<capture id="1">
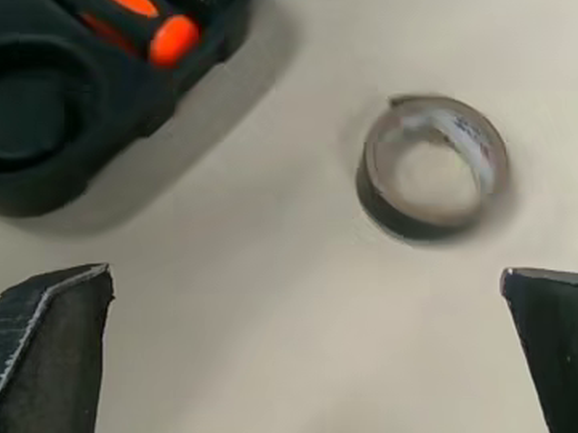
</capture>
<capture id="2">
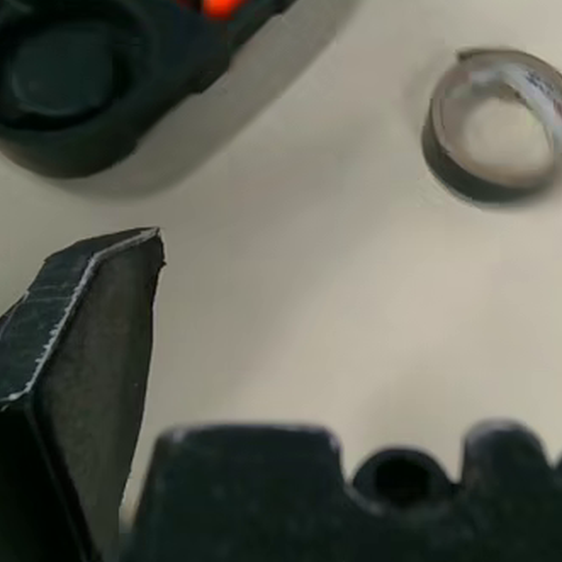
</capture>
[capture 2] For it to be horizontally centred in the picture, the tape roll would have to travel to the left.
